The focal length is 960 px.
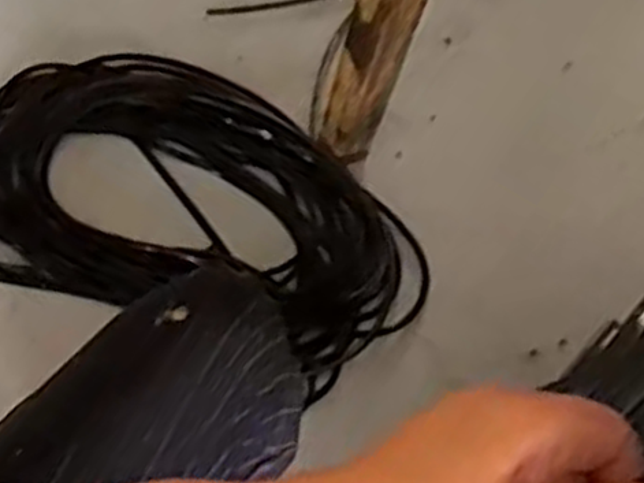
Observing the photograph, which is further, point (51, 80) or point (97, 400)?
point (51, 80)

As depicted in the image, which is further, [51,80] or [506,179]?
[506,179]

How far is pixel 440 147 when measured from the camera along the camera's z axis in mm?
1188

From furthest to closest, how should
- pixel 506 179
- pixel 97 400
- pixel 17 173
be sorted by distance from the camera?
pixel 506 179, pixel 17 173, pixel 97 400

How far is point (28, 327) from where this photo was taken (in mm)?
1010

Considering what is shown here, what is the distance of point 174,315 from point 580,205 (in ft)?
2.36

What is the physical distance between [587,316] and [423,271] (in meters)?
0.19

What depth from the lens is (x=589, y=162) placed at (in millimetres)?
1222

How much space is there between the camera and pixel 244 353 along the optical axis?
1.985 feet

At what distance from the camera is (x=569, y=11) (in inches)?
51.22

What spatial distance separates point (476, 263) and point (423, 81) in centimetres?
24.3

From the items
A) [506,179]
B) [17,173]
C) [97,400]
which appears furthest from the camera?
[506,179]

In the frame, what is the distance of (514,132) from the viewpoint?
1.22 meters

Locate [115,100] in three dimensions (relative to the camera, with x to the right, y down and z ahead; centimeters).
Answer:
(-24.3, -16.7, 111.0)

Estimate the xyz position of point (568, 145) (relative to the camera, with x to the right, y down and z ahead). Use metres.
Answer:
(0.301, -0.119, 1.226)

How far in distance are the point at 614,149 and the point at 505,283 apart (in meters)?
0.24

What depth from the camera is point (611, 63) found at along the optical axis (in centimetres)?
128.0

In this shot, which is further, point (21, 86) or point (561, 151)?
point (561, 151)

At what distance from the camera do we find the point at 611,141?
4.053 ft

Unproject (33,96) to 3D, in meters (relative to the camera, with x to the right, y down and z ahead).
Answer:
(-0.336, -0.169, 1.085)

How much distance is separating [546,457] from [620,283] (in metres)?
0.88

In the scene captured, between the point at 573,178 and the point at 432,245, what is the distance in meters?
0.21

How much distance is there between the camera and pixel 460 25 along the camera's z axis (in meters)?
1.26
